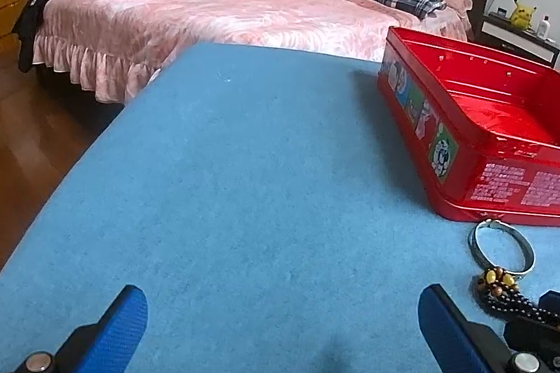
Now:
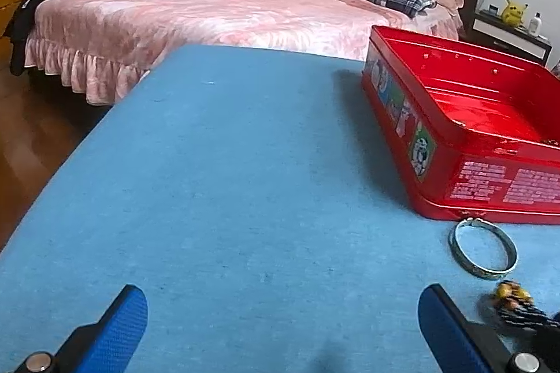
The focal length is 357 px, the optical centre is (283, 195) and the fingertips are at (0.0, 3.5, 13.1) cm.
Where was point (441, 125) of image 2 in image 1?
[463, 126]
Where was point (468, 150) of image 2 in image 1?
[489, 152]
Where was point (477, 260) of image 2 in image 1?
[496, 261]
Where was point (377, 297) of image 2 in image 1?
[402, 296]
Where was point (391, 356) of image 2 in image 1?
[419, 354]
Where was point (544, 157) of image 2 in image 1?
out of view
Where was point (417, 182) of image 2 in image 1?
[438, 183]
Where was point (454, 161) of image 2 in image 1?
[475, 163]
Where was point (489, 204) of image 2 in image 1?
[507, 206]
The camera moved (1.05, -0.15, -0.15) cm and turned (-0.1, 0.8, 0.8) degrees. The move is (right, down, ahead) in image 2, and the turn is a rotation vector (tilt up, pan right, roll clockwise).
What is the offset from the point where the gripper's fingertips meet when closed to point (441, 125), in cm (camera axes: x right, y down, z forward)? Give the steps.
In image 1: (463, 126)
Lens distortion: too large to triangulate
Depth ~ 18.8 cm
Right of the camera ~ 9.1 cm
Down from the camera ~ -4.1 cm
From the fingertips = (right, down, depth) - fingertips = (9.1, -4.1, 18.8) - (0.0, 3.5, 13.1) = (9.1, -7.6, 5.7) cm
Is that point where the fingertips would close? no
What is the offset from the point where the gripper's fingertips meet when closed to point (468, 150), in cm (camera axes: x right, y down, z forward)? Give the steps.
In image 1: (489, 152)
Lens distortion: too large to triangulate
Depth ~ 18.1 cm
Right of the camera ~ 10.5 cm
Down from the camera ~ -2.6 cm
From the fingertips = (right, down, depth) - fingertips = (10.5, -2.6, 18.1) - (0.0, 3.5, 13.1) = (10.5, -6.1, 5.0) cm
Is that point where the fingertips would close? no
